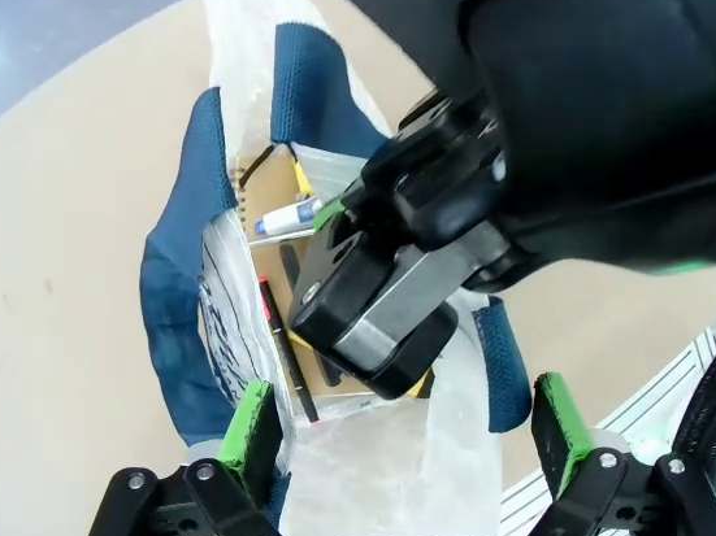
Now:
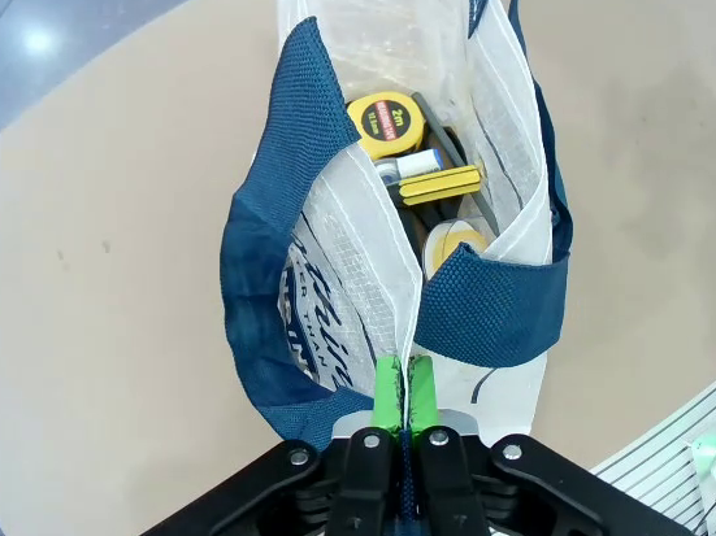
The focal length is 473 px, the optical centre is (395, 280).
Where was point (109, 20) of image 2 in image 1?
[42, 41]
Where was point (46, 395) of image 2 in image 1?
[2, 435]
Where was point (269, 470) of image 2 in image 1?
on the gripper
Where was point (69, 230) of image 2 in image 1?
[13, 270]
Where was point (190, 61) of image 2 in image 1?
[124, 96]
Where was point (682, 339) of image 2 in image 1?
[615, 344]
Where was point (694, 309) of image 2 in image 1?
[625, 315]
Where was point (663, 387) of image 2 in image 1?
[599, 391]
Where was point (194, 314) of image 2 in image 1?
[140, 350]
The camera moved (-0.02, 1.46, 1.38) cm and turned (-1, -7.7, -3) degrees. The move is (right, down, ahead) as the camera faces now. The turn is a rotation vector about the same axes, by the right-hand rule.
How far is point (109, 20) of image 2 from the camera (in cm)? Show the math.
Match in image 1: (42, 41)
Lens distortion: too large to triangulate
Estimated depth: about 126.5 cm
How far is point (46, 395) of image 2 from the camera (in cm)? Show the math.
Match in image 1: (2, 435)
Lens distortion: too large to triangulate
Estimated depth: about 38.9 cm
